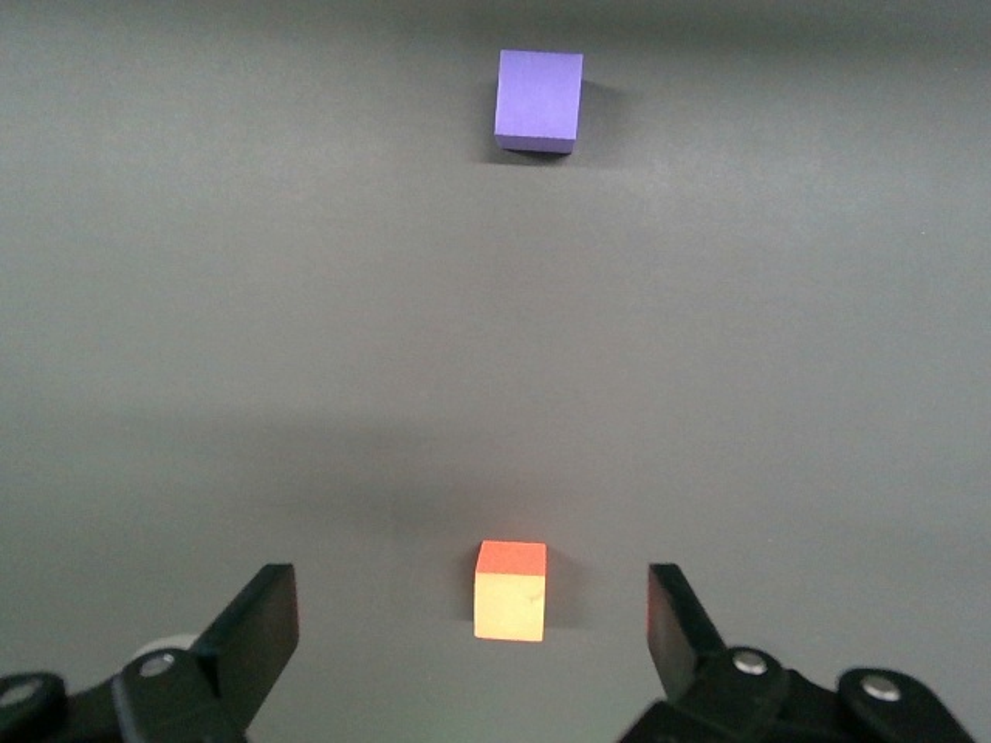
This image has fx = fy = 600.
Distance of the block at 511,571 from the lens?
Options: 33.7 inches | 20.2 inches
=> 20.2 inches
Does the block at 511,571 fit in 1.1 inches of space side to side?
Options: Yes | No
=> No
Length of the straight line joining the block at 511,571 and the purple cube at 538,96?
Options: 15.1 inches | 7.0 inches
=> 15.1 inches
